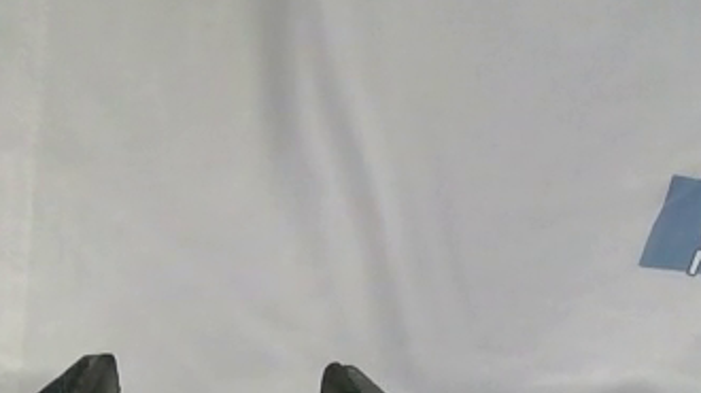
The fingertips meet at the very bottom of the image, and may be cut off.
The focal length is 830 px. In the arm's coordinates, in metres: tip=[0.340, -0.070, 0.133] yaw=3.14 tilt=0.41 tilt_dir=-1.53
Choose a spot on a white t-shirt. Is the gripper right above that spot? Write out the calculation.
White t-shirt: at (338, 58)
Spot straight below the gripper: (233, 164)
Error right in the image ≈ 0.031 m
Error up in the image ≈ 0.033 m
Image right, in the arm's axes = (cos(yaw), sin(yaw)) = (cos(3.14), sin(3.14)) = (-1.000, 0.002)
Image up, in the arm's axes = (-sin(yaw), cos(yaw)) = (-0.002, -1.000)
Move = error right × image right + error up × image up = 0.031 × (-1.000, 0.002) + 0.033 × (-0.002, -1.000) = (-0.031, -0.033) m
New position = tip + move = (0.340, -0.070) + (-0.031, -0.033) = (0.309, -0.103) m
Length of the move = √((-0.031)² + (-0.033)²) = 0.045 m
Lined up (within 0.02 m)? 0.045 ≥ 0.02, so no
